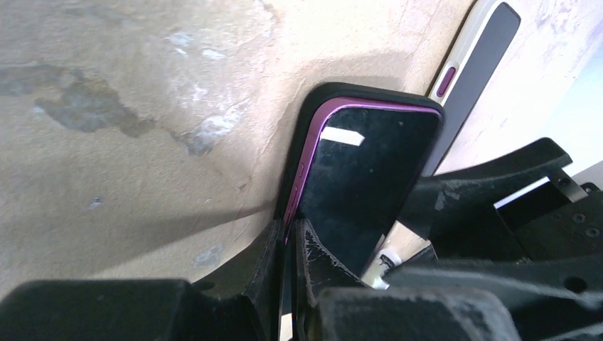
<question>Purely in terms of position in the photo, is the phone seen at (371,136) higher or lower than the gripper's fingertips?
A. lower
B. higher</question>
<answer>B.</answer>
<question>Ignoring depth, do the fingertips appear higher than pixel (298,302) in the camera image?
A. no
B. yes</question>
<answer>B.</answer>
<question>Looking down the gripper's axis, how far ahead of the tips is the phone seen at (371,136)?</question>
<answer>0.9 in.</answer>
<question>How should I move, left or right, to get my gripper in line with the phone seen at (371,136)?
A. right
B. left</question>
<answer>A.</answer>
